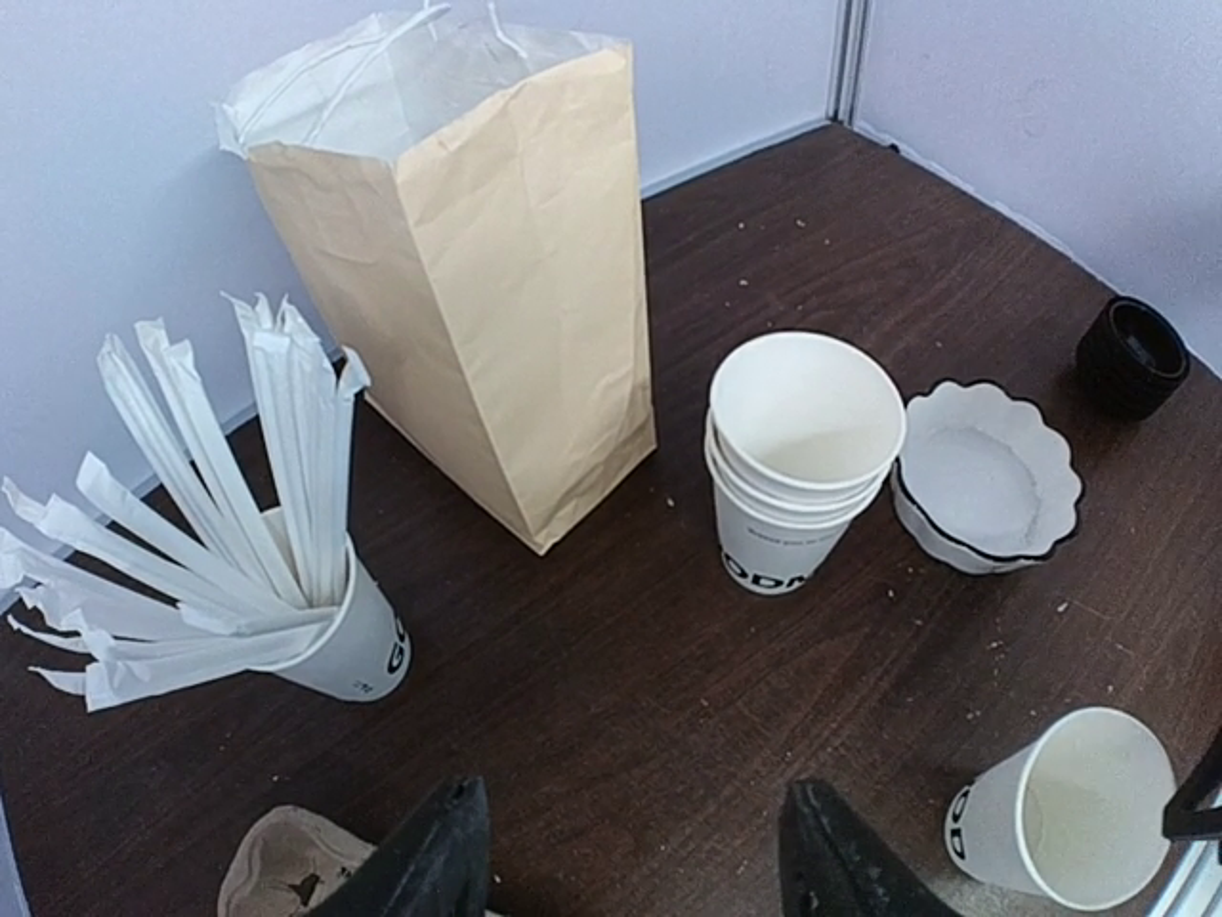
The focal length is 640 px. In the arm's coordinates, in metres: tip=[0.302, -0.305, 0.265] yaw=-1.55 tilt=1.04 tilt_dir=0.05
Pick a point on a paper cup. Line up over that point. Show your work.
Paper cup: at (1062, 822)
Going straight down, the gripper lands at: (662, 855)
Error right in the image ≈ 0.220 m
Error up in the image ≈ -0.012 m (measured parallel to the ground, though from here the point appears above the landing spot)
Image right, in the arm's axes = (cos(yaw), sin(yaw)) = (cos(-1.55), sin(-1.55)) = (0.021, -1.000)
Image up, in the arm's axes = (-sin(yaw), cos(yaw)) = (1.000, 0.021)
Move = error right × image right + error up × image up = 0.220 × (0.021, -1.000) + (-0.012) × (1.000, 0.021) = (-0.007, -0.220) m
Goal = tip + move = (0.302, -0.305) + (-0.007, -0.220) = (0.295, -0.525) m
Length of the move = √((-0.007)² + (-0.220)²) = 0.220 m
Already lined up (within 0.02 m)? 0.220 ≥ 0.02, so no
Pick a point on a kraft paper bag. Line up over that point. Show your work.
Kraft paper bag: at (443, 157)
Going straight down, the gripper lands at: (662, 855)
Error right in the image ≈ -0.061 m
Error up in the image ≈ 0.183 m
Image right, in the arm's axes = (cos(yaw), sin(yaw)) = (cos(-1.55), sin(-1.55)) = (0.021, -1.000)
Image up, in the arm's axes = (-sin(yaw), cos(yaw)) = (1.000, 0.021)
Move = error right × image right + error up × image up = -0.061 × (0.021, -1.000) + 0.183 × (1.000, 0.021) = (0.182, 0.065) m
Goal = tip + move = (0.302, -0.305) + (0.182, 0.065) = (0.484, -0.240) m
Length of the move = √(0.182² + 0.065²) = 0.193 m
Already lined up (within 0.02 m)? 0.193 ≥ 0.02, so no
